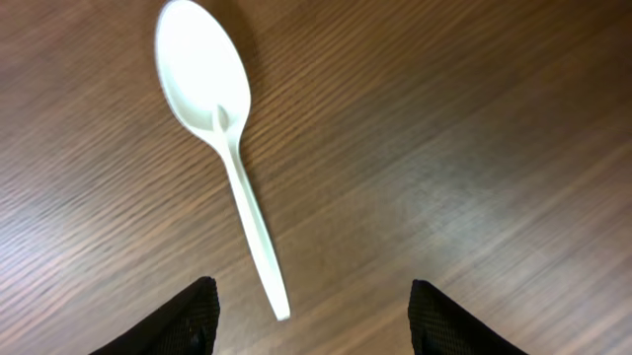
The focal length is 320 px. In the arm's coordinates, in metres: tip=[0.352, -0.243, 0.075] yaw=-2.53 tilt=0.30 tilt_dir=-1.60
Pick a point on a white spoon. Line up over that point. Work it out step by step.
White spoon: pixel (198, 63)
Spot straight below the gripper: (285, 212)
Gap right in the image ~ -0.039 m
Gap up in the image ~ 0.075 m
Image right, in the arm's axes = (cos(yaw), sin(yaw)) = (cos(-2.53), sin(-2.53)) = (-0.819, -0.574)
Image up, in the arm's axes = (-sin(yaw), cos(yaw)) = (0.574, -0.819)
Move = gap right * image right + gap up * image up = -0.039 * (-0.819, -0.574) + 0.075 * (0.574, -0.819) = (0.075, -0.039) m
New position = tip + move = (0.352, -0.243) + (0.075, -0.039) = (0.427, -0.282) m
Distance to move = sqrt(0.075**2 + (-0.039)**2) = 0.085 m
Already lined up (within 0.02 m)? 0.085 >= 0.02, so no
